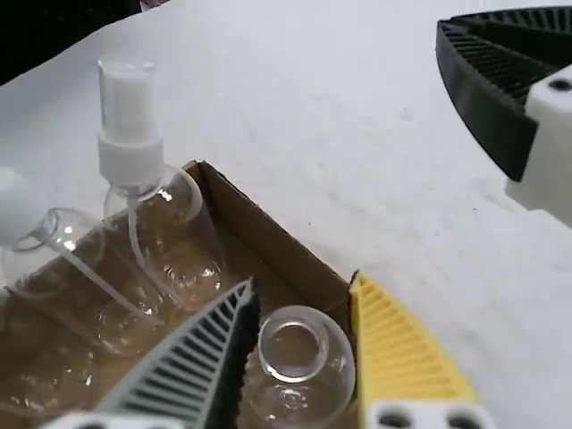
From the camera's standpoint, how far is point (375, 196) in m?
0.283

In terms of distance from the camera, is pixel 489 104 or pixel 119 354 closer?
pixel 489 104

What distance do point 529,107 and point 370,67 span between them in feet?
0.920

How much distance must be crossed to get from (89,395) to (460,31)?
0.238 metres

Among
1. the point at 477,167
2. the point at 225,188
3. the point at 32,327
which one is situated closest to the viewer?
the point at 32,327

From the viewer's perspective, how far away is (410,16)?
16.47 inches

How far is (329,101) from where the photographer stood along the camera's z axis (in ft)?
1.127

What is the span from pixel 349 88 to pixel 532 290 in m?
0.212

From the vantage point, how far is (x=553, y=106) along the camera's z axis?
10.4 cm

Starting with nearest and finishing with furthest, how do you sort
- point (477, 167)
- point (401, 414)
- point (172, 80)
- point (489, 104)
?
point (401, 414) < point (489, 104) < point (477, 167) < point (172, 80)

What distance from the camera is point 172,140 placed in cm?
31.9

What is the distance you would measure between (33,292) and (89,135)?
0.621ft

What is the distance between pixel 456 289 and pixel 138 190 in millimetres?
186

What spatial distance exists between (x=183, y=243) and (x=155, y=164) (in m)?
0.085

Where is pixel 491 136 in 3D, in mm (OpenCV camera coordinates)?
(63, -24, 125)

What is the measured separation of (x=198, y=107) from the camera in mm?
343

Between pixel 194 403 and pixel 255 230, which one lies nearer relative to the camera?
pixel 194 403

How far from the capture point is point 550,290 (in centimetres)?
23.8

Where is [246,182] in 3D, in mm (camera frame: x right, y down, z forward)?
(-30, -24, 294)

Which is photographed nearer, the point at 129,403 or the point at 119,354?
the point at 129,403

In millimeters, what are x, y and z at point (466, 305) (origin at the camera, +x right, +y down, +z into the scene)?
(104, 52, 235)

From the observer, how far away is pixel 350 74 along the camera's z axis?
364mm

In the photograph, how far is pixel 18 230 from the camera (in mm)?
148
